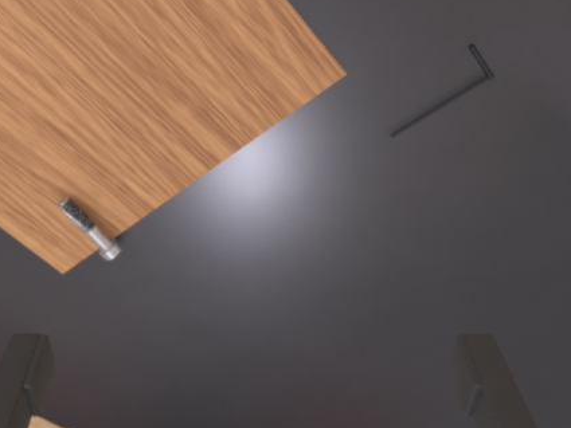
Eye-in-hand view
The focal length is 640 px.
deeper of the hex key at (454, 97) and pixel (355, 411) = pixel (355, 411)
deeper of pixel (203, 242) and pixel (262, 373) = pixel (262, 373)
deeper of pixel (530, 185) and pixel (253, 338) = pixel (253, 338)
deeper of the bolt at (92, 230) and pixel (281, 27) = bolt at (92, 230)
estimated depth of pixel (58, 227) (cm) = 45
